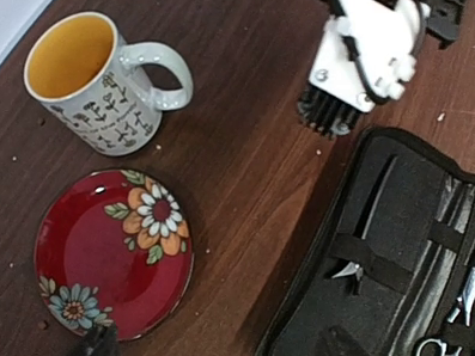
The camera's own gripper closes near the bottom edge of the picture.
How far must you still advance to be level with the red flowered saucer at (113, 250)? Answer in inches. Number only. 8
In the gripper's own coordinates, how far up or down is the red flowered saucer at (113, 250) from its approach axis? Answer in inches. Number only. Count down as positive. 6
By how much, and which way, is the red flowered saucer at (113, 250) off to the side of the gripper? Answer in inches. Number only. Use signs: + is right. -4
